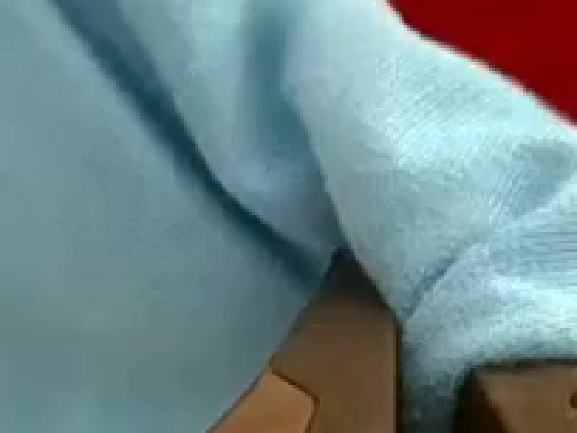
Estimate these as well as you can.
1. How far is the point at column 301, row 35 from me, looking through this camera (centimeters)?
About 11.0 centimeters from the camera.
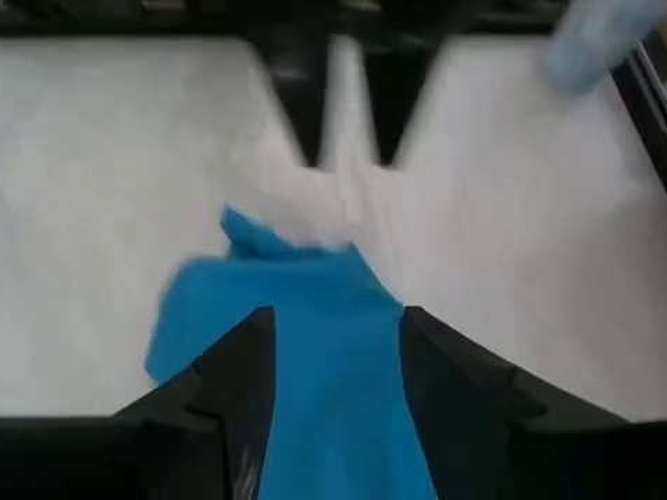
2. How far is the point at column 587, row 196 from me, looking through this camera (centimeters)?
About 36.9 centimeters from the camera.
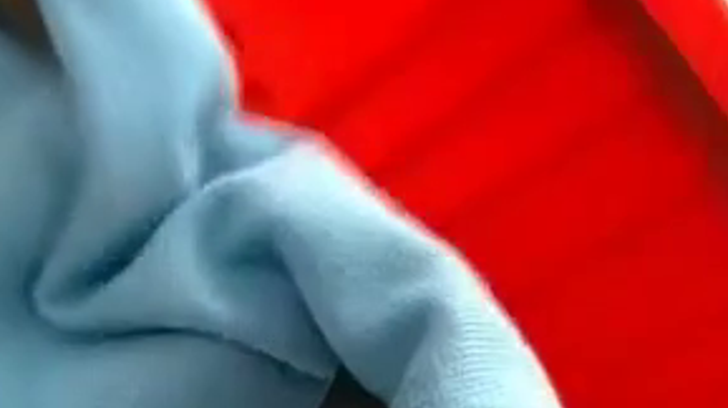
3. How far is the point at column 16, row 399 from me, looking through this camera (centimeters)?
About 11.2 centimeters from the camera.
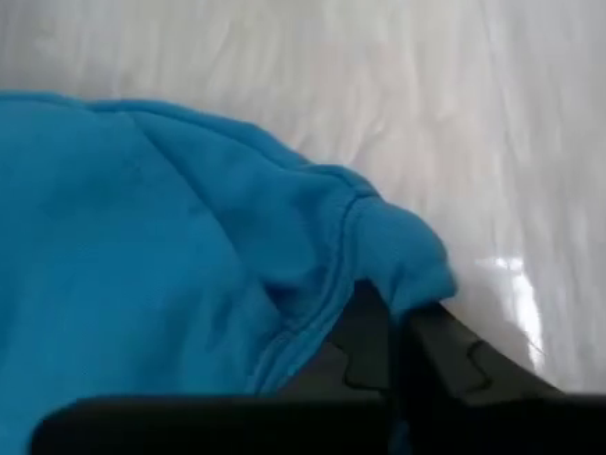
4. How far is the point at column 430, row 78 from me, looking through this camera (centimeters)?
About 10.5 centimeters from the camera.
